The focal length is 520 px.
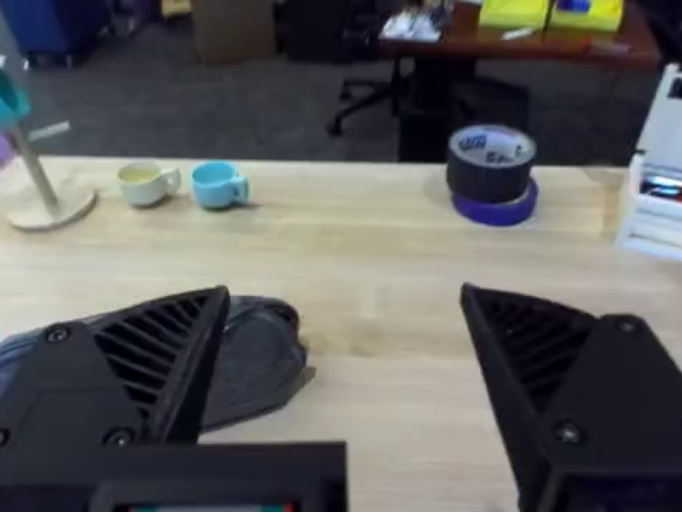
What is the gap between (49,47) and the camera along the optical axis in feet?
10.346

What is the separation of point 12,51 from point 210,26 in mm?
1482

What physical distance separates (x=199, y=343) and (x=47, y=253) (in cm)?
50.4

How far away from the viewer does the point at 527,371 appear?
5.26 inches

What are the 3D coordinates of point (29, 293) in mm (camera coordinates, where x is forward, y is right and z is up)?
(522, -314, -38)

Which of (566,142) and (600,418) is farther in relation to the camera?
(566,142)

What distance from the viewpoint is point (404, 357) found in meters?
0.456

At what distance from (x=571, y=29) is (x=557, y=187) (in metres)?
0.930

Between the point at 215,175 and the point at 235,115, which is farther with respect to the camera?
the point at 235,115

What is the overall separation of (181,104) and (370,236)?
2539 mm

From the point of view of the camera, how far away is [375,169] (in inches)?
26.71

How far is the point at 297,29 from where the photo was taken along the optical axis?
3069mm

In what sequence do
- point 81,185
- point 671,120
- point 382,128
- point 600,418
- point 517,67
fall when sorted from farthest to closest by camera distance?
point 517,67 → point 382,128 → point 81,185 → point 671,120 → point 600,418

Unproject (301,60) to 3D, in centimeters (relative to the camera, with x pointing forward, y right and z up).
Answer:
(320.1, -24.2, 121.3)

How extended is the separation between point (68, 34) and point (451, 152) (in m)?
3.375

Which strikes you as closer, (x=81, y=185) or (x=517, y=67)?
(x=81, y=185)

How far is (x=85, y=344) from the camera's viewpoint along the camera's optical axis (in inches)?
5.35

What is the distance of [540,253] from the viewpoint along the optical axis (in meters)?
0.552

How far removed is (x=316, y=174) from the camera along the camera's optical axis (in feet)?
2.207

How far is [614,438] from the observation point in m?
0.107

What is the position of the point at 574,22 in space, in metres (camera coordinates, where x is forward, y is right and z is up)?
(1.338, 0.605, 0.607)

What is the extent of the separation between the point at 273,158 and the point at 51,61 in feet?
6.465

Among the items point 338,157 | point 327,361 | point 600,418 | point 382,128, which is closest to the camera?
point 600,418
